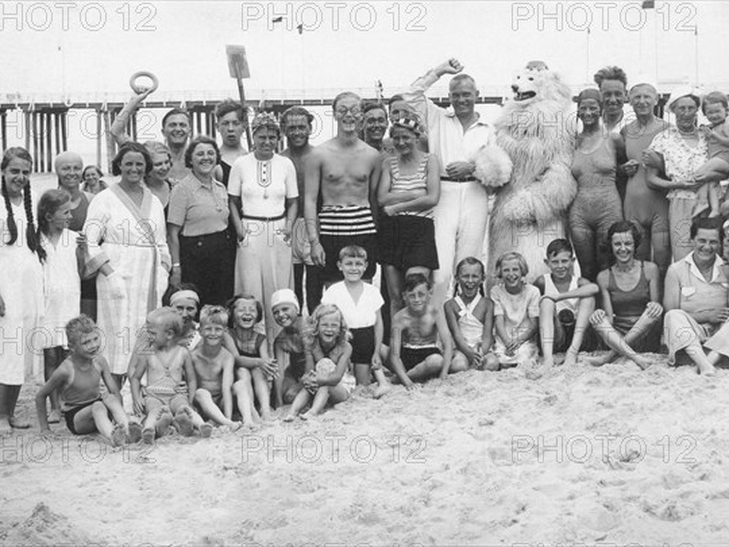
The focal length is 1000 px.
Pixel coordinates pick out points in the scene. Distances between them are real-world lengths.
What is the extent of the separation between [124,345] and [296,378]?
986 millimetres

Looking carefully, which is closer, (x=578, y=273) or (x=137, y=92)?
(x=137, y=92)

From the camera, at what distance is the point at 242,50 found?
26.1ft

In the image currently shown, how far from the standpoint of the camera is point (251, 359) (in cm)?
556

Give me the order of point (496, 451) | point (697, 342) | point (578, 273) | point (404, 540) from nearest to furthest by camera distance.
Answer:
point (404, 540) → point (496, 451) → point (697, 342) → point (578, 273)

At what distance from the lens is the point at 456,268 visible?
20.9 feet

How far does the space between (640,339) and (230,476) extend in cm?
278

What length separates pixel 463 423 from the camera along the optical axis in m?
5.10

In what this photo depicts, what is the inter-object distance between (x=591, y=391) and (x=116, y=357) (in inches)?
104

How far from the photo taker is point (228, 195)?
605cm

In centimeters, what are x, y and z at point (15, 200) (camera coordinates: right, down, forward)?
(-194, -41, 558)

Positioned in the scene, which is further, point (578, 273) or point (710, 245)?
point (578, 273)

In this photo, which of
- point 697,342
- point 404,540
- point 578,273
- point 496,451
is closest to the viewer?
point 404,540

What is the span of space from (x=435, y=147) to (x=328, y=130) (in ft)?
16.6

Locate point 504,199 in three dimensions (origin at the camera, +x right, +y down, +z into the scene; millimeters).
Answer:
(899, -478, 6425)

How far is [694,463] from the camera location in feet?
14.0

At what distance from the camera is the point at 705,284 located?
589cm

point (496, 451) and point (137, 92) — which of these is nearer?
point (496, 451)

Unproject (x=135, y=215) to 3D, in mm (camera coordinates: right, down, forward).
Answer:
(-1301, -330, 5700)

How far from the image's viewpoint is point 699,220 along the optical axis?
594 centimetres

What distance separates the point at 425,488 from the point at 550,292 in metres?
2.23

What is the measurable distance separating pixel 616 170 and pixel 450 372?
1648 mm

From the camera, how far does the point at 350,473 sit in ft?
15.0
